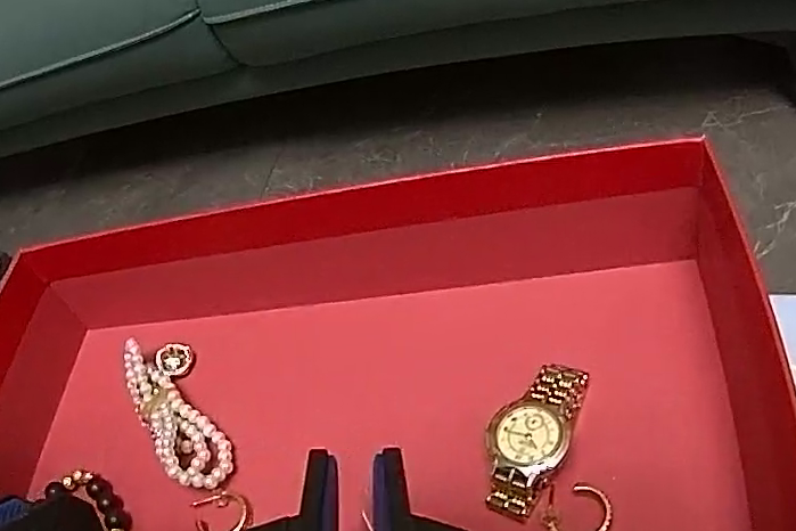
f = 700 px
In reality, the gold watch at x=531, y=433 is 2 cm wide.
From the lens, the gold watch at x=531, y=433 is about 17 cm away.
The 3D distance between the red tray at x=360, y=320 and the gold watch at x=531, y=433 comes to 8 cm.
